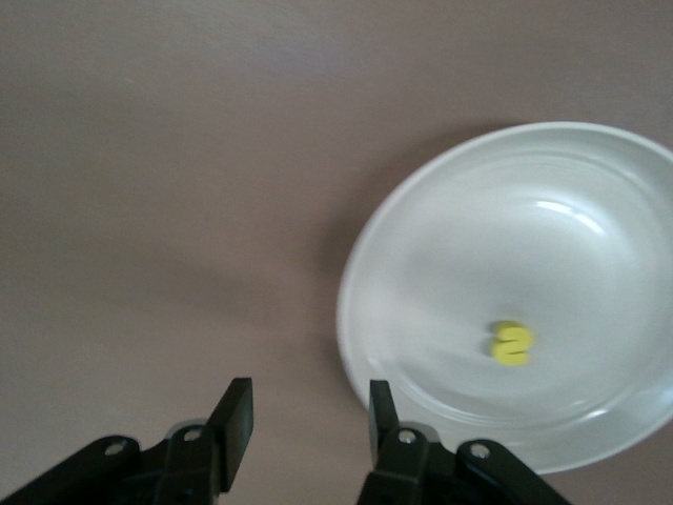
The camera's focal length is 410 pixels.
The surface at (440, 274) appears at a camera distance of 22.7 cm.
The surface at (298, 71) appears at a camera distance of 20.5 cm.
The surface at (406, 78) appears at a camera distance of 20.3 cm.
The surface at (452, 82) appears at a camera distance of 20.2 cm.
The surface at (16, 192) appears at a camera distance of 23.3 cm.
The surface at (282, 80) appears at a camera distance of 20.7 cm.
